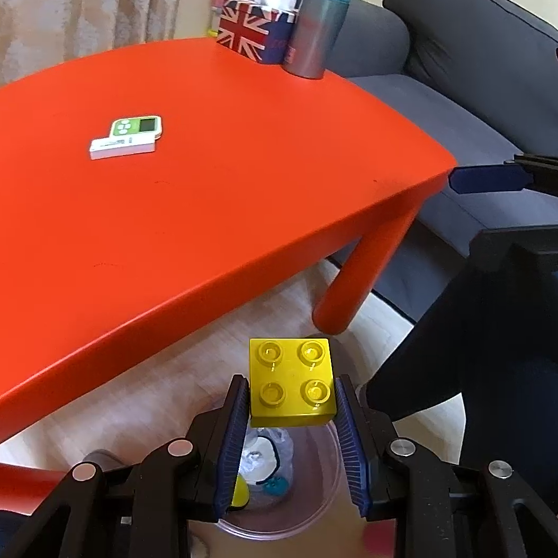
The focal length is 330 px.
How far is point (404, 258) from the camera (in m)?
0.72
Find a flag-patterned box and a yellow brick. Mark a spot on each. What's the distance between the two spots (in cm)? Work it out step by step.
Flag-patterned box: at (254, 30), depth ≈ 36.8 cm
Yellow brick: at (292, 391), depth ≈ 11.5 cm
Difference in the image plane ≈ 46.5 cm
Depth difference = 36.8 − 11.5 = 25.3 cm
Total distance = √(difference in the image plane² + depth difference²) = √(46.5² + 25.3²) = 52.9 cm
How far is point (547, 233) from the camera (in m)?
0.10
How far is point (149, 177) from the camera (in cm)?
21.4
